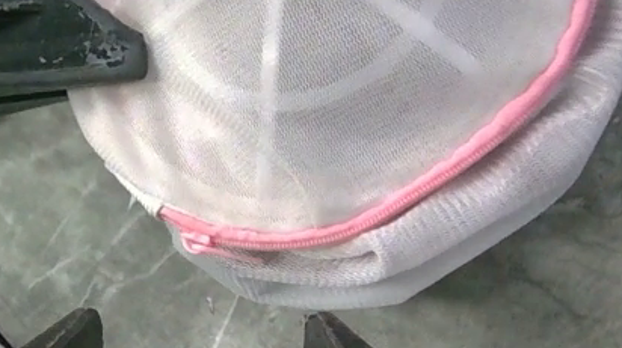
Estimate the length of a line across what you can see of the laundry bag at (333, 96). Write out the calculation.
Physical size ≈ 15.2 cm
Edges: (70, 96), (619, 96)
Size in the image = 619 − 70 = 549 px
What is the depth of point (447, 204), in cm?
17.1
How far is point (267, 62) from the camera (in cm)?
17.9
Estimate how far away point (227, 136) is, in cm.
19.1
